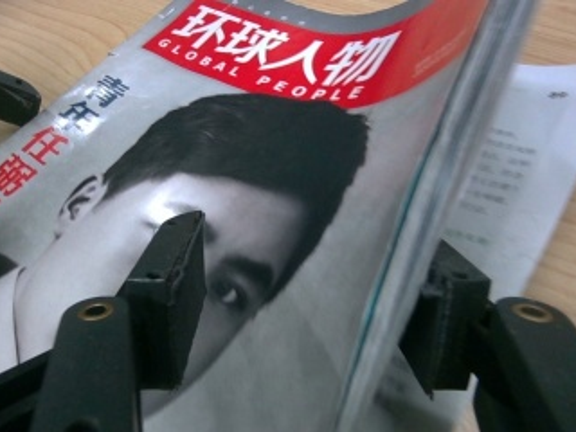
The surface at (197, 35) is how far from the camera? No need to be exact. Answer: Roughly 197 millimeters
Not the pixel distance, the real one: how far is the surface at (11, 315) from the surface at (197, 35)? No need to be exact. Answer: Roughly 155 millimeters
Which would the camera see as farther away: the surface at (463, 402) or the surface at (380, 40)? Answer: The surface at (380, 40)
Given the surface at (98, 209) and the surface at (11, 315), return the one farther from the camera. Answer: The surface at (98, 209)
What is the distance between the camera and the surface at (539, 155)? No need to be exact. Answer: Roughly 146 millimeters
How far is the surface at (193, 83) from the surface at (380, 40)? No need to be exact. Answer: Roughly 88 millimeters
Estimate the camera's range to the surface at (193, 83). No need to be exact. Answer: Roughly 180 millimeters
